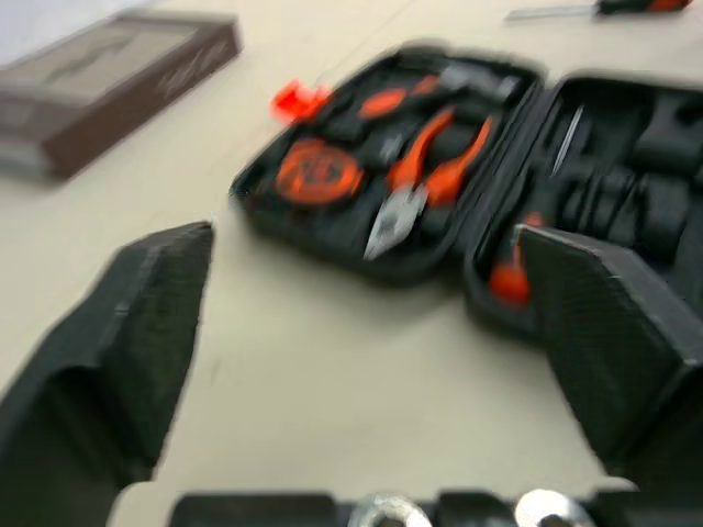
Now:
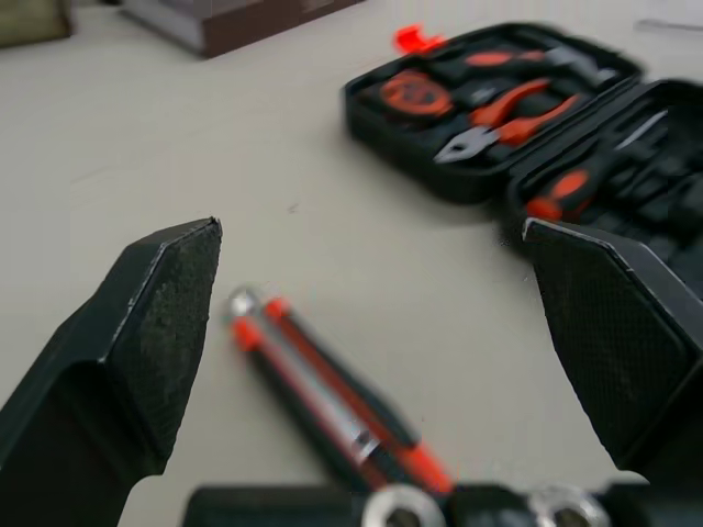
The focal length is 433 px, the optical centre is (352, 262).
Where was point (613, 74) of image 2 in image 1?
[515, 82]
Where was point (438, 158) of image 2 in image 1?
[370, 251]
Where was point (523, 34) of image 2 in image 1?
[407, 63]
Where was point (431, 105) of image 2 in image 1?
[339, 182]
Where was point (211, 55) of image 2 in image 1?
[69, 173]
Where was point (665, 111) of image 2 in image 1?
[580, 111]
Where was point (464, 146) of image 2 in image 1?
[393, 220]
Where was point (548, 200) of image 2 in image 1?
[511, 266]
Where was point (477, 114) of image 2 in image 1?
[393, 175]
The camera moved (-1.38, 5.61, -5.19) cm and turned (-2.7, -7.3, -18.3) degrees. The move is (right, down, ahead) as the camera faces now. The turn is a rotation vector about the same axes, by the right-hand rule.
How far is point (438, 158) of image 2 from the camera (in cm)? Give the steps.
Same point in image 1: (370, 251)
Lens distortion: small
Corrected for the turn = (370, 251) rotated by (2.7, 7.3, 18.3) degrees = (431, 246)
Parallax in y = 246 - 158 = 88 px
Pixels from centre = 246 - 262 = -16 px
Depth = (focal length * move down - pixels from centre * move ahead) / parallax = (433 * 5.61 - (-16) * (-5.19)) / 88 = (2429.13 - 83.04) / 88 = 2346.09 / 88 = 26.7 cm
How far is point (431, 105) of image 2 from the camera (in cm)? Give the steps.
Same point in image 1: (339, 182)
Lens distortion: small
Corrected for the turn = (339, 182) rotated by (2.7, 7.3, 18.3) degrees = (423, 169)
Parallax in y = 169 - 105 = 64 px
Pixels from centre = 169 - 262 = -93 px
Depth = (focal length * move down - pixels from centre * move ahead) / parallax = (433 * 5.61 - (-93) * (-5.19)) / 64 = (2429.13 - 482.67) / 64 = 1946.46 / 64 = 30.4 cm
